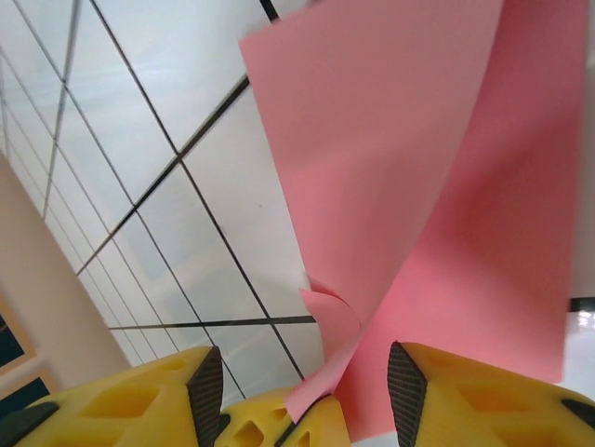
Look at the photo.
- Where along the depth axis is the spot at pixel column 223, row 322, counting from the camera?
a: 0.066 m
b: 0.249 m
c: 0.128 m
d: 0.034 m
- b: 0.249 m
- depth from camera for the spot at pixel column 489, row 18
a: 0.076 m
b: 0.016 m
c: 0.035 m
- a: 0.076 m
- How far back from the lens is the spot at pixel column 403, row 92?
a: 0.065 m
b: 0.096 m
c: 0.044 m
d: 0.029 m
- b: 0.096 m
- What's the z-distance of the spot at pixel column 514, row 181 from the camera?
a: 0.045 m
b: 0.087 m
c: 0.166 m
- b: 0.087 m
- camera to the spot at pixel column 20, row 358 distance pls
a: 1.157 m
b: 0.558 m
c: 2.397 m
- b: 0.558 m
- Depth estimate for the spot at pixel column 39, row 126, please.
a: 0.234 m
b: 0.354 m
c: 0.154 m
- b: 0.354 m
